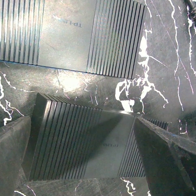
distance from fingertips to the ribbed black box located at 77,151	2.6 centimetres
